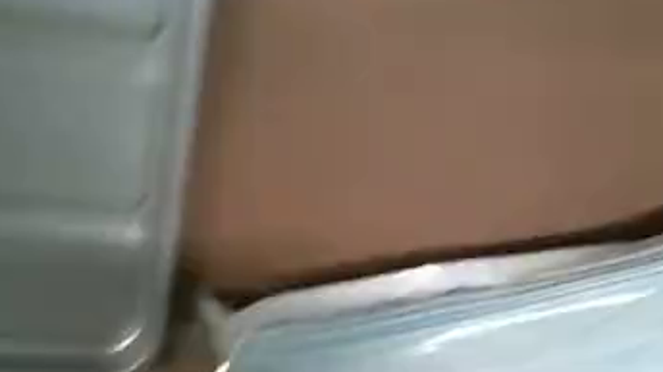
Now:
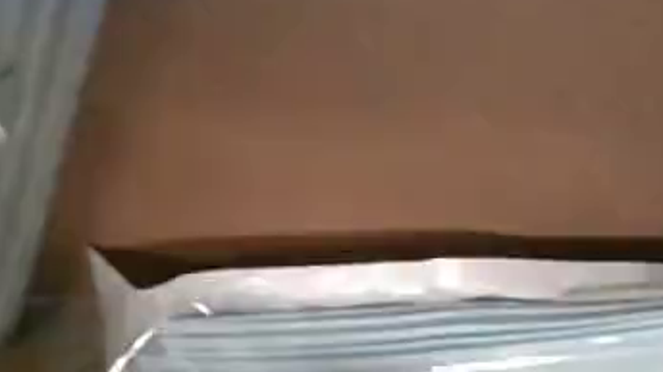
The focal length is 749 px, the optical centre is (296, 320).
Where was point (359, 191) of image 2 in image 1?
[359, 231]
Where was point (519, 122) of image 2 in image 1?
[456, 169]
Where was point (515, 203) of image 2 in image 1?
[471, 220]
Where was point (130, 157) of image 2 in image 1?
[212, 234]
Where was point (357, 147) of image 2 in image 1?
[350, 204]
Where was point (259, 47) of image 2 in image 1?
[275, 158]
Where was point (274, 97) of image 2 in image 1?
[291, 184]
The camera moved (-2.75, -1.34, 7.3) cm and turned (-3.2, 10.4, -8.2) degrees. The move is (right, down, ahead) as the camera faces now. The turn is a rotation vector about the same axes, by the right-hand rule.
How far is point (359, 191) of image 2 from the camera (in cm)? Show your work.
In image 1: (359, 231)
Lens distortion: small
Without the rotation = (359, 231) rotated by (3.2, -10.4, 8.2) degrees = (238, 189)
Disparity in x = 238 − 359 = -121 px
Pixels from centre = 238 − 296 = -58 px
Depth = (focal length × move right − pixels from centre × move ahead) / disparity = (749 × (-2.75) − (-58) × 7.3) / (-121) = (-2059.75 − (-423.4)) / (-121) = -1636.35 / (-121) = 13.5 cm
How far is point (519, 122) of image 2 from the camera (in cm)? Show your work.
In image 1: (456, 169)
Lens distortion: small
Without the rotation = (456, 169) rotated by (3.2, -10.4, 8.2) degrees = (342, 144)
Disparity in x = 342 − 519 = -177 px
Pixels from centre = 342 − 296 = 46 px
Depth = (focal length × move right − pixels from centre × move ahead) / disparity = (749 × (-2.75) − 46 × 7.3) / (-177) = (-2059.75 − 335.8) / (-177) = -2395.55 / (-177) = 13.5 cm
